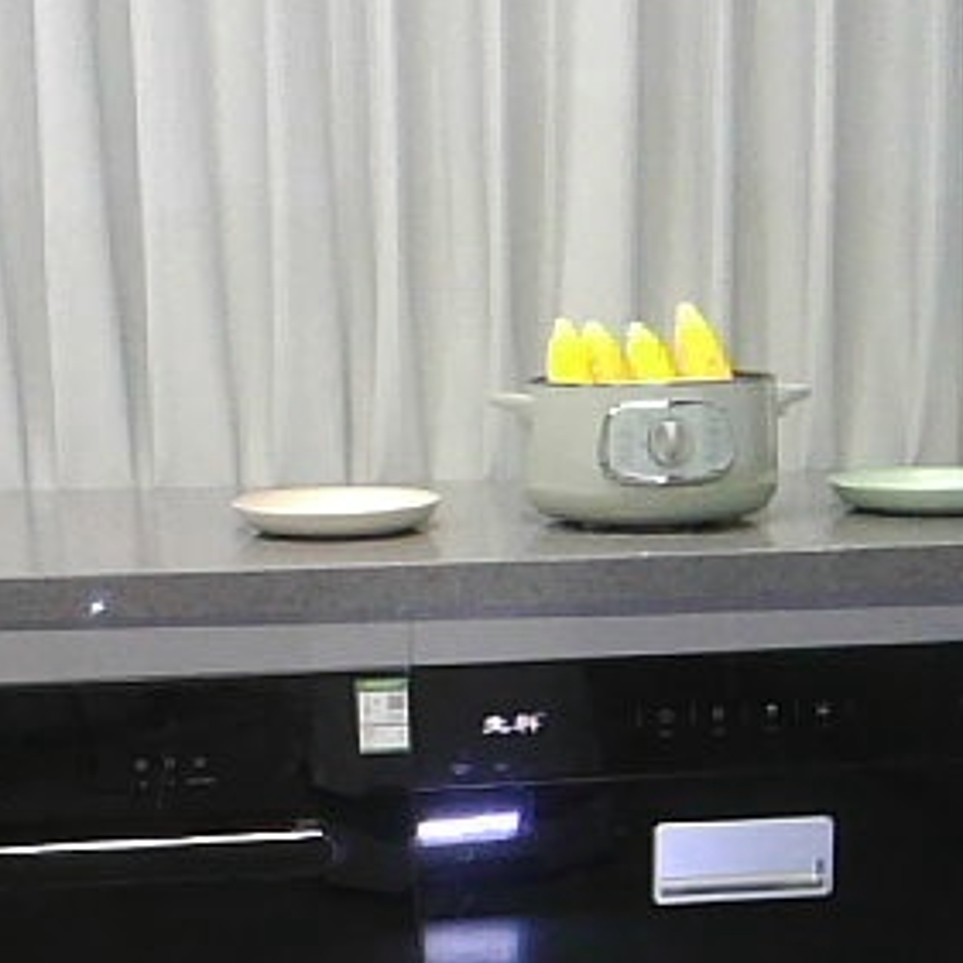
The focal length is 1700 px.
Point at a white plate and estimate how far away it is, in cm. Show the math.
Location: (313, 508)
Edges: (238, 512), (430, 512)
Size in pixels = 430 - 238 = 192 px
True size ≈ 17.5 cm
Depth = focal length * true size / size in pixels = 1700 * 17.5 / 192 = 154.9 cm
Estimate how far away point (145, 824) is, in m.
1.441
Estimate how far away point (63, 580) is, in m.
1.382
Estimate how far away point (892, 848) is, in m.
1.532
